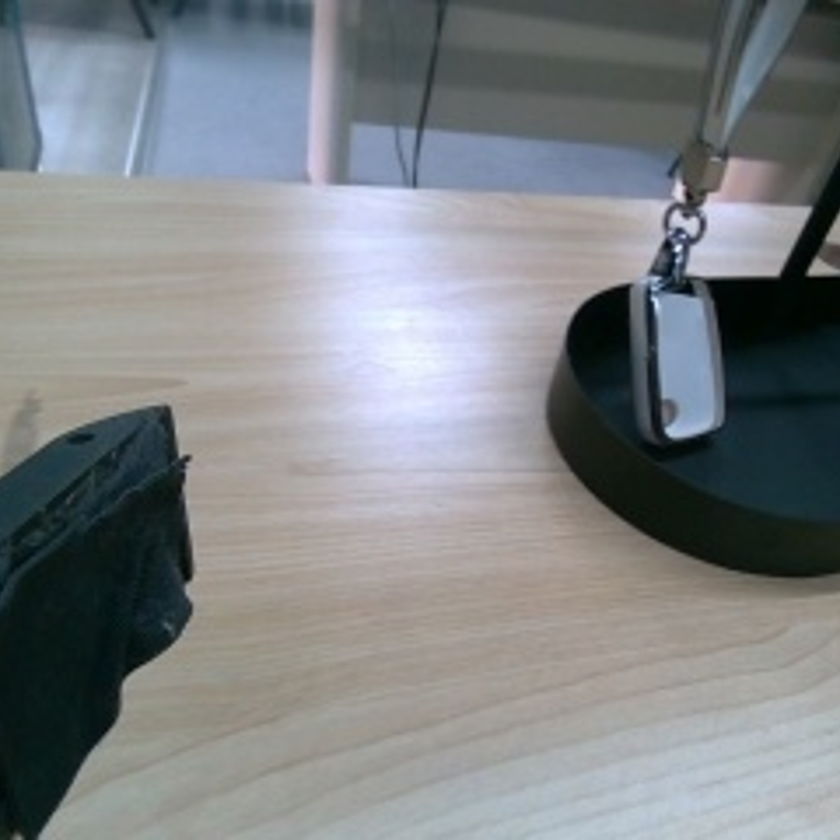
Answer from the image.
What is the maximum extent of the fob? About 6.2 centimeters
